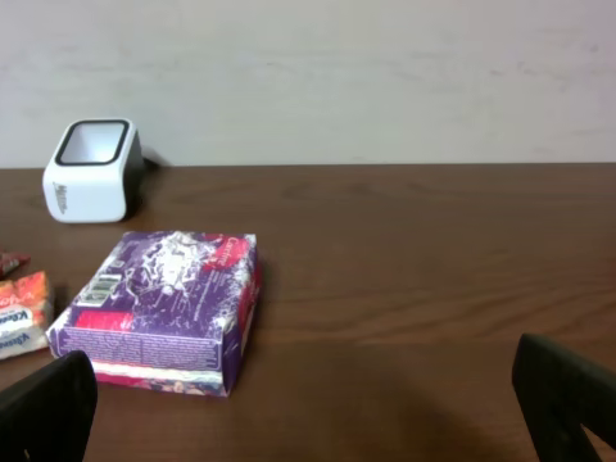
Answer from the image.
Need depth of the scanner @ (91, 170) from the camera. Reply in plain English.
=> From the viewpoint of this photo, the scanner @ (91, 170) is 438 mm away.
Compute the depth of the pale wall @ (402, 77) in camera coordinates. Reply in plain English.
=> The pale wall @ (402, 77) appears at a camera distance of 546 mm.
Please report the distance between the lens and the surface at (598, 220). Reply in plain English.
=> The scene depth at the surface at (598, 220) is 478 mm.
Find the depth of the surface at (365, 226). Reply in plain English.
=> The distance from the camera to the surface at (365, 226) is 462 mm.
From the scanner @ (91, 170), how far is the pale wall @ (402, 77)? Reply in plain English.
=> The estimated distance from the pale wall @ (402, 77) to the scanner @ (91, 170) is 395 mm.
From where the camera is, is the surface at (597, 99) the more distant one compared to the surface at (467, 353)? (yes/no)
=> Yes
